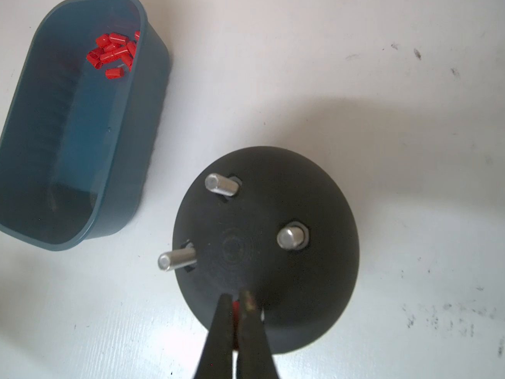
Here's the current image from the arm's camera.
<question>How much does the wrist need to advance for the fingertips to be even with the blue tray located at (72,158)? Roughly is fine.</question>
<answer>24cm.</answer>
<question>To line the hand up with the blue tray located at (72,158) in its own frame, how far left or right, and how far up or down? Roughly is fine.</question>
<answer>21cm left; 6cm down.</answer>
